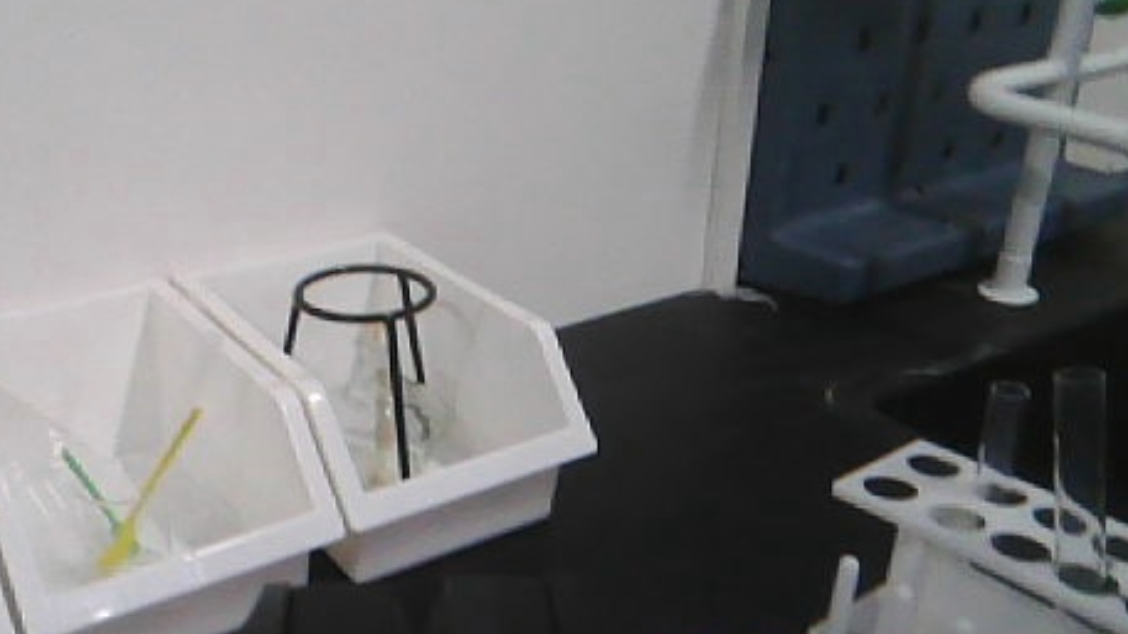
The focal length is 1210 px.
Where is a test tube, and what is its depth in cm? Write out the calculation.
Position in the image: (1077, 383)
Edges: (1082, 366), (1082, 590)
Size in the image = 590 - 366 = 224 px
True size ≈ 9.0 cm
Distance from the camera = focal length × true size / size in the image = 1210 × 9.0 / 224 = 48.6 cm
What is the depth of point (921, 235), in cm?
98.3
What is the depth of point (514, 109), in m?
0.847
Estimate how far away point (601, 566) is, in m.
0.660
